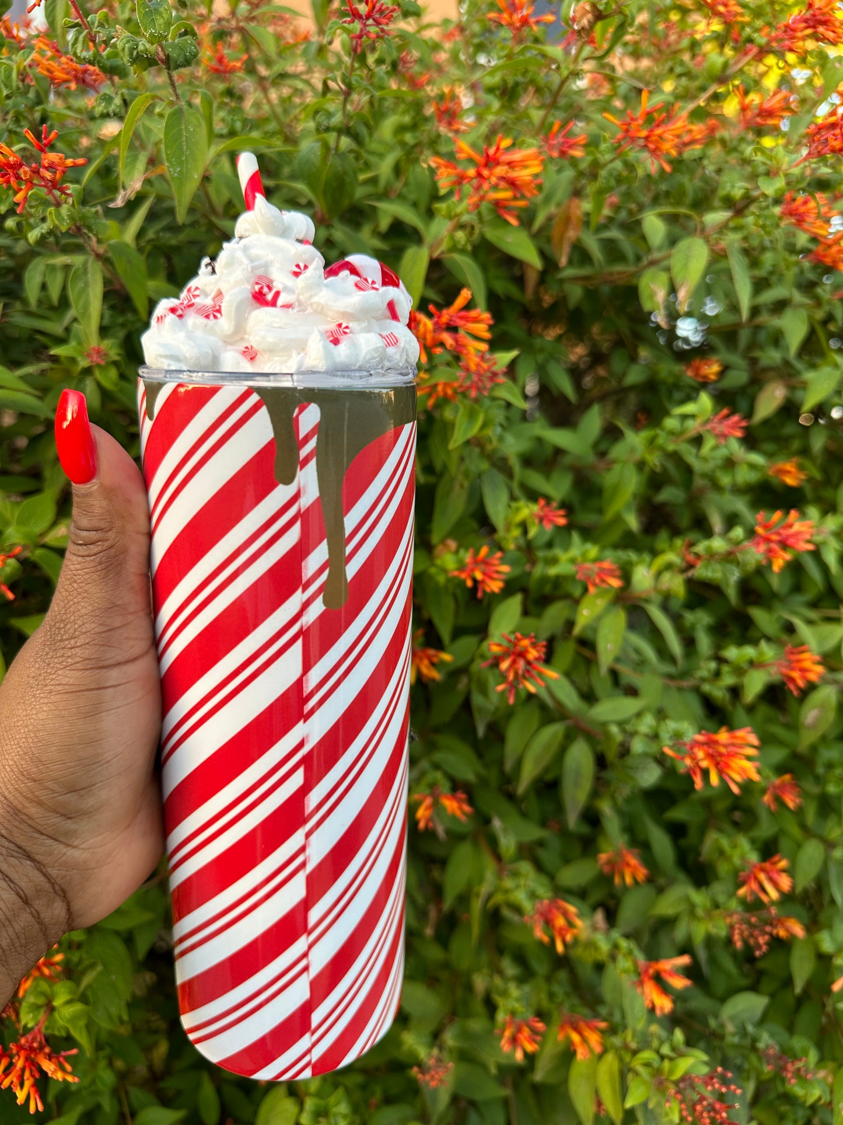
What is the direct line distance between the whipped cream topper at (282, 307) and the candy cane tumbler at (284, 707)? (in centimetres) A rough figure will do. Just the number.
11
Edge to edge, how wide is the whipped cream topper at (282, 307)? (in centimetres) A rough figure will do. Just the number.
7
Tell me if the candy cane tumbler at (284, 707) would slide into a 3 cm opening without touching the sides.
No
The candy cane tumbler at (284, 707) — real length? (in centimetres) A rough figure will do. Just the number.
20
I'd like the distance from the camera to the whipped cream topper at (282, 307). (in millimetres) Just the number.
244
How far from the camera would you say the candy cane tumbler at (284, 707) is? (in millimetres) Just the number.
254
